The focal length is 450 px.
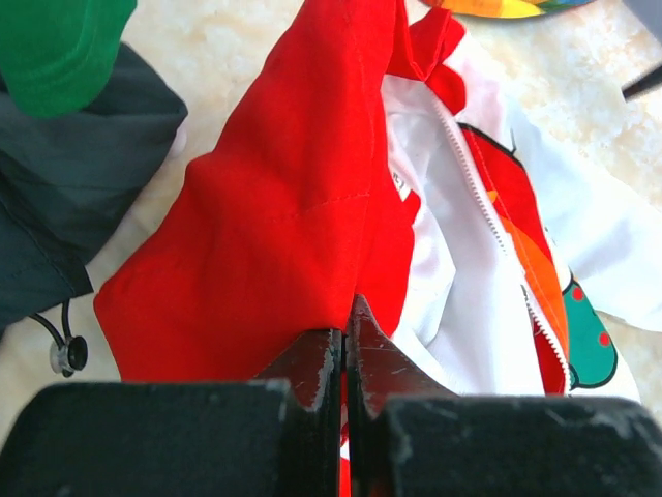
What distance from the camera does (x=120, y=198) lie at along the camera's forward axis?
259 millimetres

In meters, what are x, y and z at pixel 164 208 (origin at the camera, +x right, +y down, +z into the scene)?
(-0.111, -0.027, 0.303)

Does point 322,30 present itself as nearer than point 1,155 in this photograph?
Yes

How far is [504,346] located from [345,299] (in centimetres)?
20.5

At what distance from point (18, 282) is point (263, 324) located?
0.408ft

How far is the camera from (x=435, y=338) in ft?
0.984

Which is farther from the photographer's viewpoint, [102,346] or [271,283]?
[102,346]

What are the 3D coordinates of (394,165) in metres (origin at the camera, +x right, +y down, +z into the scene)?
(0.044, -0.058, 0.308)

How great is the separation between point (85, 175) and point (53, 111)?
0.080 meters

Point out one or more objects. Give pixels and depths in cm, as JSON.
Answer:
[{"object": "pale tabletop", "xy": [582, 124], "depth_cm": 42.3}]

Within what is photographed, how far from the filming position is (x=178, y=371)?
0.141 m

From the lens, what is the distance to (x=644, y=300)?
1.195 feet

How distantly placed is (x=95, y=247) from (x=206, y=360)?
0.175 meters

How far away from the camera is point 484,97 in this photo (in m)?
0.299

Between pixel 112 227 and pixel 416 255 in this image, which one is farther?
pixel 416 255

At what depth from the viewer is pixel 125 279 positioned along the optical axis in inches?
5.98

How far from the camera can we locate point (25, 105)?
16.2cm

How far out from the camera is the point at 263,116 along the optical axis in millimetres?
142
